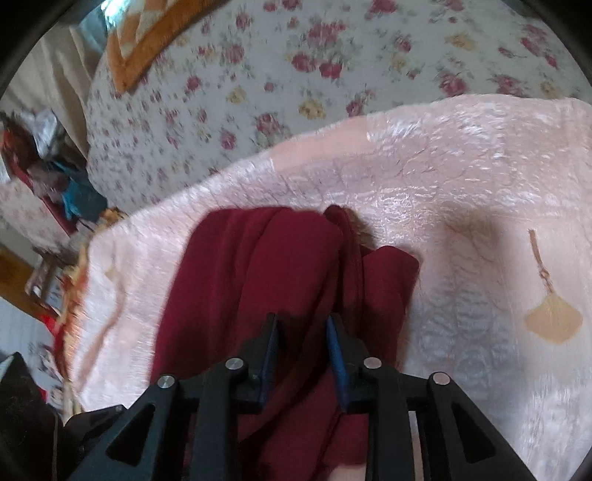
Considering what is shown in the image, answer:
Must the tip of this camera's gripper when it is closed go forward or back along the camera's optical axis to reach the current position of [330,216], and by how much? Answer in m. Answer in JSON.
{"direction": "forward", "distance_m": 0.061}

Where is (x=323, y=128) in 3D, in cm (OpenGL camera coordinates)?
(2.2, 11.5, -17.4)

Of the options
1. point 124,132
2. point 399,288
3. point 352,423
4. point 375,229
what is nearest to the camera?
point 352,423

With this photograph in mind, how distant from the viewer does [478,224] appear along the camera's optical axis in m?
0.144

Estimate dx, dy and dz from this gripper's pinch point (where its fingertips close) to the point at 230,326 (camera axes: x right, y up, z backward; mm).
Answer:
(-49, -9, -24)

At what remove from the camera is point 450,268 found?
0.480 ft

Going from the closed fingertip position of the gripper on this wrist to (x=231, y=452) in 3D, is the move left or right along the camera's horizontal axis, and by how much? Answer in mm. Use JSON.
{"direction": "left", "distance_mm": 18}

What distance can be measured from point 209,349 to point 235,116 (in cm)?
25.2

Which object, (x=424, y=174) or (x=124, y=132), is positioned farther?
(x=124, y=132)

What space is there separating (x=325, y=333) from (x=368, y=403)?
52mm

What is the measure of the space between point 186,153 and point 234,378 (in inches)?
13.14

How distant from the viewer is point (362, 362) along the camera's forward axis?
0.254 feet

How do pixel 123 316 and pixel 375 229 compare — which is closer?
pixel 375 229

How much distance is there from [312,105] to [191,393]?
0.239 meters

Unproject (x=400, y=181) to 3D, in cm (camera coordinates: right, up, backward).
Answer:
(8.6, 6.7, -16.9)

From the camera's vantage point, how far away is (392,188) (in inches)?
7.03

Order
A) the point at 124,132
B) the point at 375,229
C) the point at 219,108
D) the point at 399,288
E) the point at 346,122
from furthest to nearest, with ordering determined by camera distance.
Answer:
1. the point at 124,132
2. the point at 219,108
3. the point at 375,229
4. the point at 346,122
5. the point at 399,288

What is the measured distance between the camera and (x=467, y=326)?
12.0 centimetres

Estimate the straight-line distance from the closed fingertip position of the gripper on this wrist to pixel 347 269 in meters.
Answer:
0.046

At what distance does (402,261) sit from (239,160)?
0.202 m

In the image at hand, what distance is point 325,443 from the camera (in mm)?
92

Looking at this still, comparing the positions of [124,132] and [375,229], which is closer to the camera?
[375,229]

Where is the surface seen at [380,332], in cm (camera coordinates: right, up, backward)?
(4.8, -4.1, -12.3)

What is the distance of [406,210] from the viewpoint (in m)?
0.180

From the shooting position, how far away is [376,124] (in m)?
0.145

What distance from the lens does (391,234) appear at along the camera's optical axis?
7.30 inches

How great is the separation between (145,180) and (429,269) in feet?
1.698
